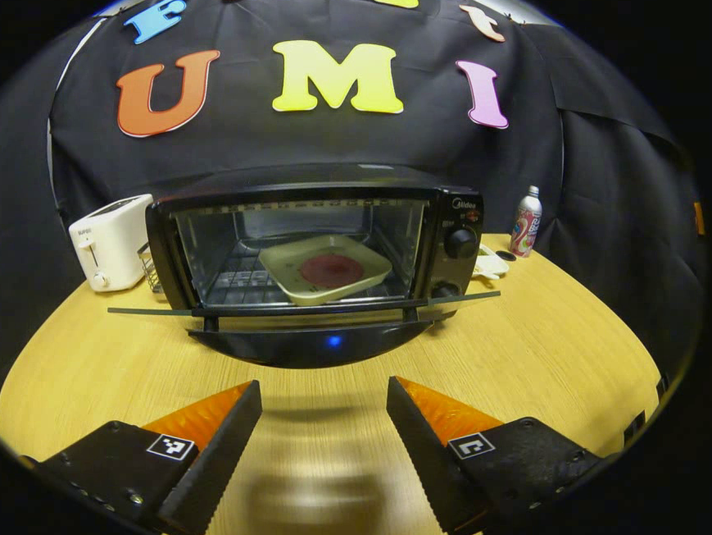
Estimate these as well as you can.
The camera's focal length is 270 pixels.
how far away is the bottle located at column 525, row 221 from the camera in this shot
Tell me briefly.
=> About 47.9 cm from the camera.
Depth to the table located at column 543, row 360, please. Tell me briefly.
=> The depth is 25.1 cm.
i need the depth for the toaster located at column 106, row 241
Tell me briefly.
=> Maybe 27.1 cm.
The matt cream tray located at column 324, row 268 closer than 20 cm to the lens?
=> no
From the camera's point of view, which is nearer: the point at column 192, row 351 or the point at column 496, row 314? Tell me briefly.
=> It looks like the point at column 192, row 351 is nearer.
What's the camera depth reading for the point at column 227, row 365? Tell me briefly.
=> Somewhere near 23.6 cm.
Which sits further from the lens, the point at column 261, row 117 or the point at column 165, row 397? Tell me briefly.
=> The point at column 261, row 117 is the farther one.
